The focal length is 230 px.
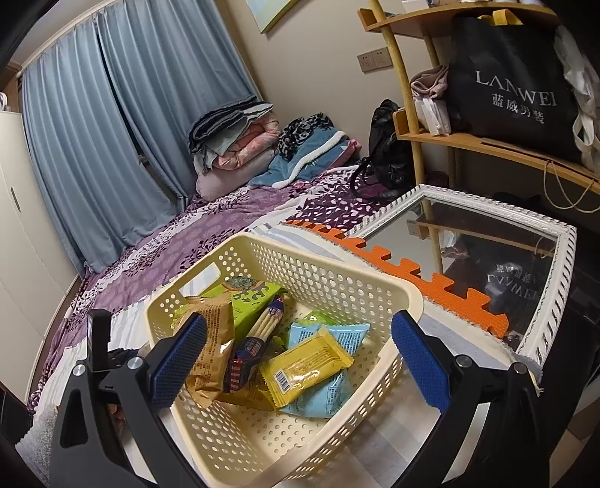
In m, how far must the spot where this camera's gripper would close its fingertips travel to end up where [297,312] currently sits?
0.189

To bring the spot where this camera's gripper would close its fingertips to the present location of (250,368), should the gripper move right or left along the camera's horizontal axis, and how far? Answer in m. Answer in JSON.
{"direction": "left", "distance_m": 0.046}

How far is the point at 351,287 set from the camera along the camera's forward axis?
202 millimetres

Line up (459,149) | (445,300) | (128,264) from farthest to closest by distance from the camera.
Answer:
(128,264) > (459,149) > (445,300)

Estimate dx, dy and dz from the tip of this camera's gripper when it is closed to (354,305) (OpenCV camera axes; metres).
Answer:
(0.052, 0.020, 0.087)

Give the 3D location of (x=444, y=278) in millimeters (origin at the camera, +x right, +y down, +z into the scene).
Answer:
(196, 42, 264)

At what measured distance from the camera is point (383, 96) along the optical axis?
76.4 cm

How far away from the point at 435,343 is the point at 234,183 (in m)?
1.401

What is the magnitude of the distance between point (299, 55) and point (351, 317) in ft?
4.528

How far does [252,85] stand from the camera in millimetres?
1415

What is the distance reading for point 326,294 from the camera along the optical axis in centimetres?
24.0

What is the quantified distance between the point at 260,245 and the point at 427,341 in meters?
0.258

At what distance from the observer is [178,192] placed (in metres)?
1.417

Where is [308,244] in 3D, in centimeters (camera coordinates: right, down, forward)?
(1.7, -0.6, 45.3)

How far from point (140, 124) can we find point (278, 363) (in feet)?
5.432

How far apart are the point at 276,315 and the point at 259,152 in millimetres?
1244

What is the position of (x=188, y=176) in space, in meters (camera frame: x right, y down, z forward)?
(-0.807, -0.515, 1.492)

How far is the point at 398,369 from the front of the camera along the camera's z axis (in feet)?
0.587

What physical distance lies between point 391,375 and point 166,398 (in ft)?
0.591

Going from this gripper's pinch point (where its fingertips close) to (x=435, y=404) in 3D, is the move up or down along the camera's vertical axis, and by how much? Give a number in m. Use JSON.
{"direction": "down", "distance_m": 0.020}

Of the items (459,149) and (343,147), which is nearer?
(459,149)

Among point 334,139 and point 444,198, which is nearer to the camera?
point 444,198

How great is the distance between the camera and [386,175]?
0.714m

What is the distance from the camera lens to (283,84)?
1256mm

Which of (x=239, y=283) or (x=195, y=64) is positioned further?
(x=195, y=64)

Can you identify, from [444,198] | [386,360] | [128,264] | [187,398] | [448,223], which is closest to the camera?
[386,360]

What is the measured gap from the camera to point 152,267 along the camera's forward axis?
91.9 centimetres
